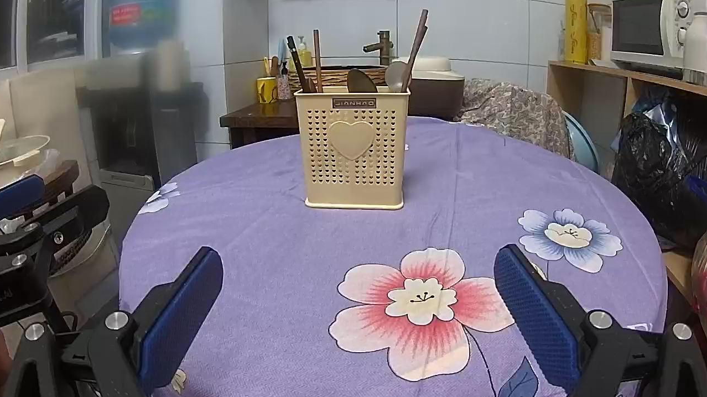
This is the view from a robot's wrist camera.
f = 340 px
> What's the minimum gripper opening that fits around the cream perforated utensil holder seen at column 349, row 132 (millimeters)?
130 mm.
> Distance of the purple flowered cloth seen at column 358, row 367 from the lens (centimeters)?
20.6 cm.
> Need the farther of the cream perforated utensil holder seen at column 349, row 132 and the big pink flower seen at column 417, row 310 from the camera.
The cream perforated utensil holder.
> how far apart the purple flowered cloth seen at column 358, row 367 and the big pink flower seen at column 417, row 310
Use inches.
3.1 in.
